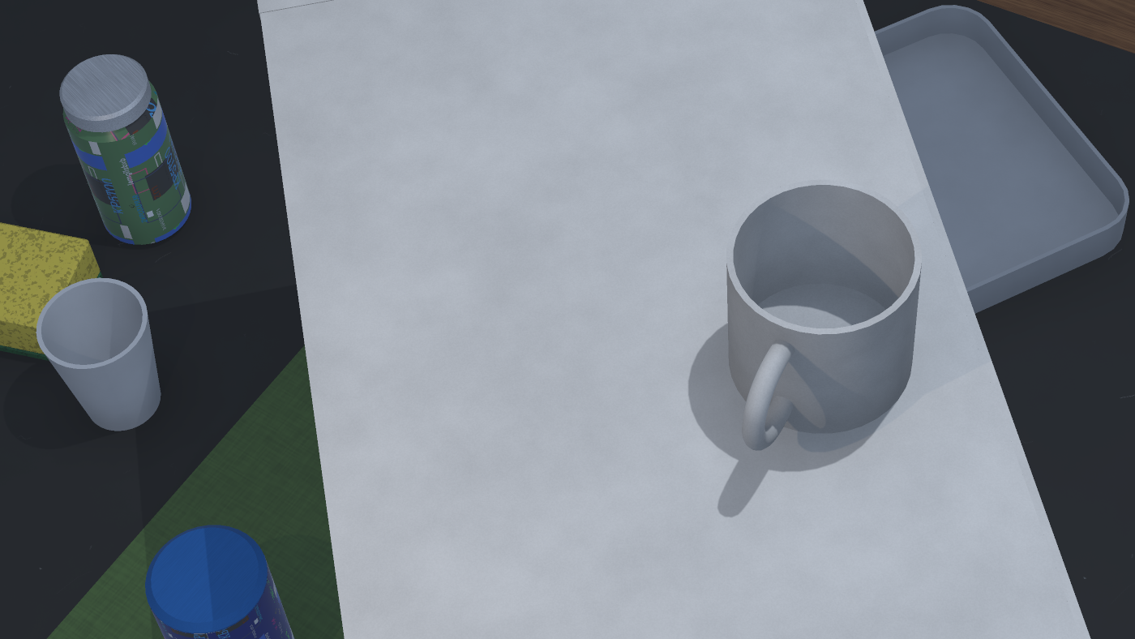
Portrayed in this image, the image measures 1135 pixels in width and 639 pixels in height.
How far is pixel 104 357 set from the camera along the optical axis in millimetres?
1423

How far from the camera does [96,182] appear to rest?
1.446m

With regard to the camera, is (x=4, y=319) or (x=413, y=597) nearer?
(x=413, y=597)

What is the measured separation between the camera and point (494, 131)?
1.127m

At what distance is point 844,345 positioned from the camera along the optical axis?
3.131 feet

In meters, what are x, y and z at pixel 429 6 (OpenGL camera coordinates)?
(-0.072, 0.164, -1.180)

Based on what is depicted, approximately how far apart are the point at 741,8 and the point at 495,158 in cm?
15.6

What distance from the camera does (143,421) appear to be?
4.636ft

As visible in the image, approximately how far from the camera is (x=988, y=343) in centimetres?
140.4

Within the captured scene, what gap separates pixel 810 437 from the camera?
1.008 m

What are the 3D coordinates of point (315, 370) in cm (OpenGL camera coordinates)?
(-11.7, -2.4, -104.9)

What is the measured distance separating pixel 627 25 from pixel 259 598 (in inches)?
14.15

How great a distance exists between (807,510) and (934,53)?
24.99 inches

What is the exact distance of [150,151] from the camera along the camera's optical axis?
1.429m

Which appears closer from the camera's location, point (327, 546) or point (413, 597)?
point (413, 597)

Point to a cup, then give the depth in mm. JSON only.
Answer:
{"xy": [99, 336], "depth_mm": 1410}

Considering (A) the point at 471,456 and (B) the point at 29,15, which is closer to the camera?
(A) the point at 471,456

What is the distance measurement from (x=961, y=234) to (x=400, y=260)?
0.498 m
